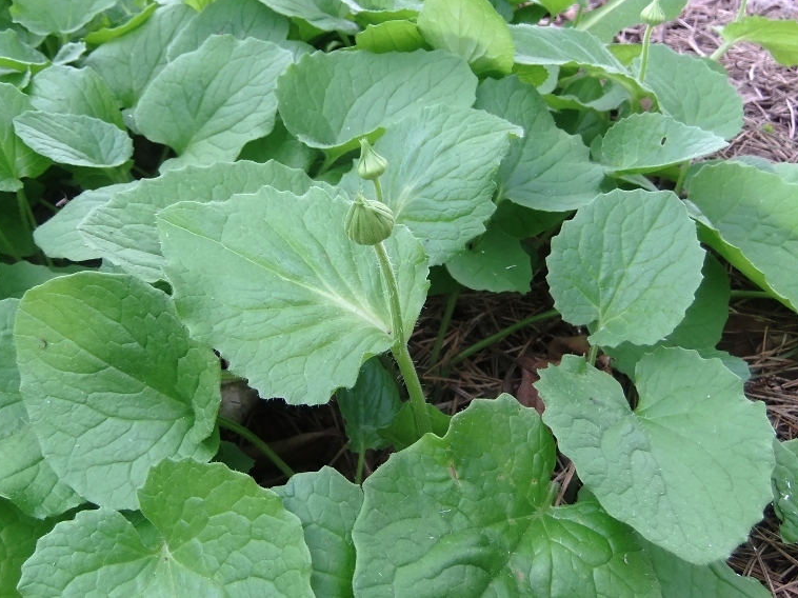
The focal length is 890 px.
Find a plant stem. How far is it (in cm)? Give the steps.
Pixel: (402, 344)
Edges: (379, 243), (423, 433)
Size in the image = √((423 - 379)² + (433 - 243)²) = 195 px
True size ≈ 8.0 cm
Depth = focal length × true size / size in the image = 890 × 8.0 / 195 = 36.5 cm
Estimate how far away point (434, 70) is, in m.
0.467
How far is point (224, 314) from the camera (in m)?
0.345
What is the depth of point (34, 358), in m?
0.355
